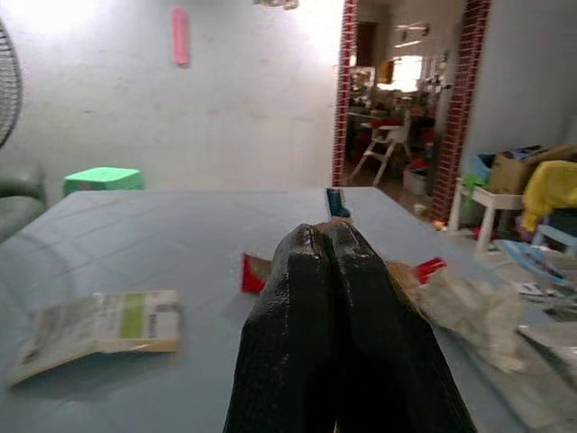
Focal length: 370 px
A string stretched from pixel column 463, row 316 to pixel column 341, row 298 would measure 14.5 in.
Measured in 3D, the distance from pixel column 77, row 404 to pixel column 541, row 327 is 18.3 in.
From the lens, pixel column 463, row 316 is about 14.9 in away.
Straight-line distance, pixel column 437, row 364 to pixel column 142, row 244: 23.5 in.
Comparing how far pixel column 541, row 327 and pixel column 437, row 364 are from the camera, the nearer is pixel column 437, row 364.
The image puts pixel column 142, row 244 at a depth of 23.4 in.
